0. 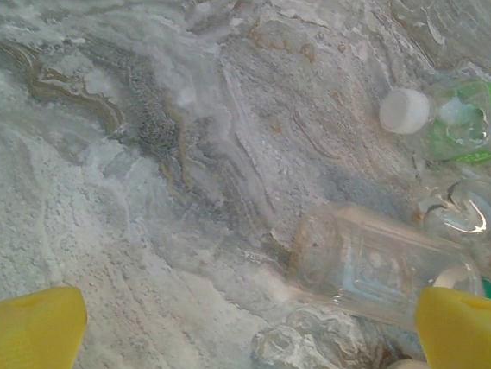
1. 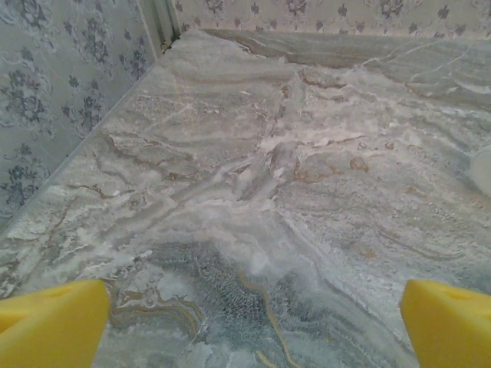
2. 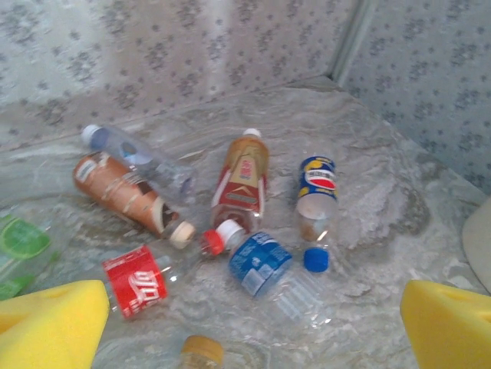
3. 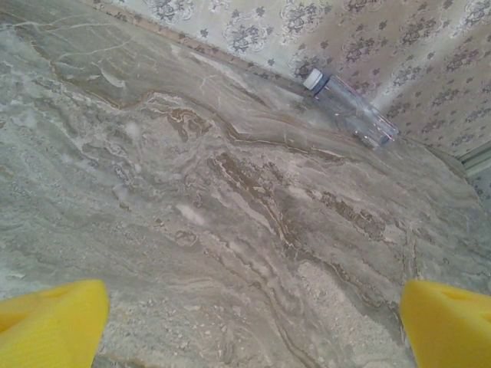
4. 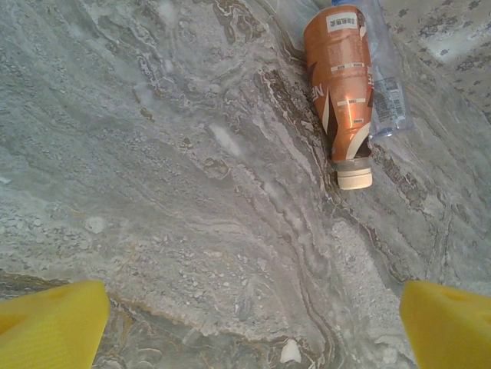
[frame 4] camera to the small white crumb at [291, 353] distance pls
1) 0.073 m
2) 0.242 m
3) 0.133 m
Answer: 2
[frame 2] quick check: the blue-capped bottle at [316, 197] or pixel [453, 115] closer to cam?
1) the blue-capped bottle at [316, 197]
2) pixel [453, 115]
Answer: 1
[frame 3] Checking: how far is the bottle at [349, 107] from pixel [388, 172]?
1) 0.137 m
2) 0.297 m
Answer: 1
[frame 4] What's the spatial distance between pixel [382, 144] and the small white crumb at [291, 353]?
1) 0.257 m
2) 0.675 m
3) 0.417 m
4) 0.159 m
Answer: 1
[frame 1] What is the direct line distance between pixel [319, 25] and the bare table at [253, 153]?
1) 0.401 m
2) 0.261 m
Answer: 2
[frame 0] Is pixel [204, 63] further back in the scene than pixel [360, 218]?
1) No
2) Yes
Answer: 2
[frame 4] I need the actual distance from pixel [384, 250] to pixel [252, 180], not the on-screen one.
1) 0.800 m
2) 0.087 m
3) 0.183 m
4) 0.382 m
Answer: 3
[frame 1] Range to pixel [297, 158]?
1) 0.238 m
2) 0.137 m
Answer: 1
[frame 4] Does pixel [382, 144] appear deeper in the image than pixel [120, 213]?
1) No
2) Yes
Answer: 2
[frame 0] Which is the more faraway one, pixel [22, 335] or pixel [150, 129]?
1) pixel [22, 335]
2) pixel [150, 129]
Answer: 2
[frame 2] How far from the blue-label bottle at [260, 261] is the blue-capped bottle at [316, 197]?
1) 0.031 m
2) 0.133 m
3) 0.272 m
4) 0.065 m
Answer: 2
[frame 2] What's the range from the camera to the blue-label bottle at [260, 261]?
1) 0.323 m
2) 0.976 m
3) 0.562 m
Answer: 1
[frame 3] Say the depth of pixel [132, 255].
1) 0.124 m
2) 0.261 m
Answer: 2
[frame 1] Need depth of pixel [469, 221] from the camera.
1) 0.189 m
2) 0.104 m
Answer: 1
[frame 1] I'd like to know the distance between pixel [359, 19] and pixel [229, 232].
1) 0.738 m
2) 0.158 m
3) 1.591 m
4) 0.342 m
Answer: 4
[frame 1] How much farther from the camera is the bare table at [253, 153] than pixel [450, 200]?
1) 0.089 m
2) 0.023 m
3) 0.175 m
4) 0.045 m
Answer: 4
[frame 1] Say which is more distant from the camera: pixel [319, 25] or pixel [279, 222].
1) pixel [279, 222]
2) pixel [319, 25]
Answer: 2
